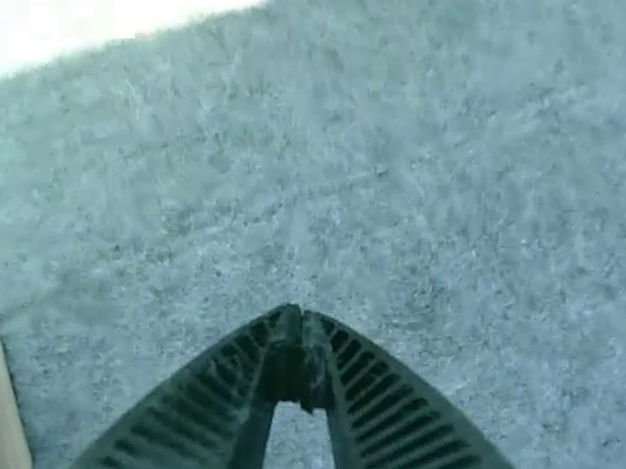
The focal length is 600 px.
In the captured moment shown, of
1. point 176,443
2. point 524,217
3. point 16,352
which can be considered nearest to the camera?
point 176,443

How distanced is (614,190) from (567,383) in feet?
0.258

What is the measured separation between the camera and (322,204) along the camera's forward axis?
0.724 feet

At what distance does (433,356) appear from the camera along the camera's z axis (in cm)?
21.3

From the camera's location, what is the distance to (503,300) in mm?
220

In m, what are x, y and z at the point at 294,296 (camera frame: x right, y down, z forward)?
(-0.007, 0.022, 0.213)

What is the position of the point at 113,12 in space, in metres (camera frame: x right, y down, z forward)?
(-0.075, -0.084, 0.227)

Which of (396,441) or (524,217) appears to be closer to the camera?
(396,441)

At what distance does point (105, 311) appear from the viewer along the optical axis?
0.680 ft

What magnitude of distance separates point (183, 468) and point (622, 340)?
0.191 m

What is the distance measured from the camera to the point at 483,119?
0.763 feet

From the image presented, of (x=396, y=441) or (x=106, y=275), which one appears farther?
(x=106, y=275)

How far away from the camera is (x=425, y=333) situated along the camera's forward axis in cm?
21.5

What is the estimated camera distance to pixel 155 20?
0.746ft

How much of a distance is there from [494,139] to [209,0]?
0.406 ft

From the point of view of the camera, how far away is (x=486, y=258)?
222mm

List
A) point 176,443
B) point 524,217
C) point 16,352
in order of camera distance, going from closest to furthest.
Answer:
point 176,443 → point 16,352 → point 524,217

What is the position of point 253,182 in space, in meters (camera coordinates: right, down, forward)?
(-0.022, -0.019, 0.220)

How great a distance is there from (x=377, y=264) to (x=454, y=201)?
39 mm

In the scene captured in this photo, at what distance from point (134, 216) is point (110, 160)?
0.073 feet

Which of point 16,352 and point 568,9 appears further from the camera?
point 568,9

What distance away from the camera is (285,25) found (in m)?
0.232

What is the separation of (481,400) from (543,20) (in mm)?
157
